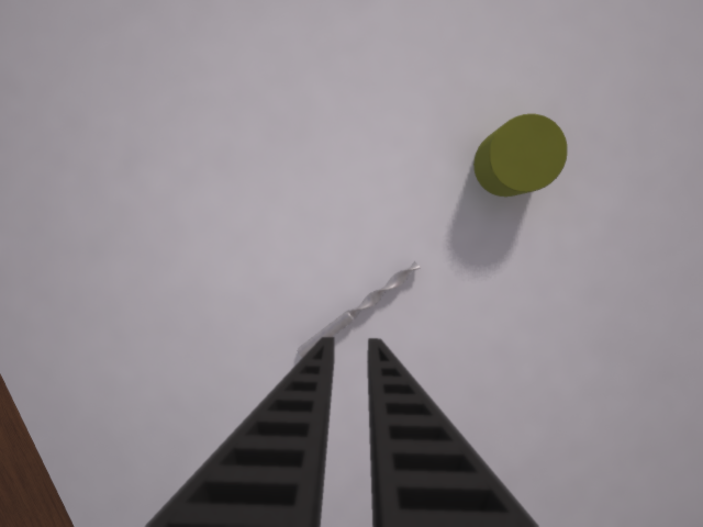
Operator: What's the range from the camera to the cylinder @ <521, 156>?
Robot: 147 mm
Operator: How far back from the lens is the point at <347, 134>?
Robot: 172 mm
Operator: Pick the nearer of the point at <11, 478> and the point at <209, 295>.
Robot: the point at <209, 295>
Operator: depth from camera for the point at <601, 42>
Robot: 160 mm
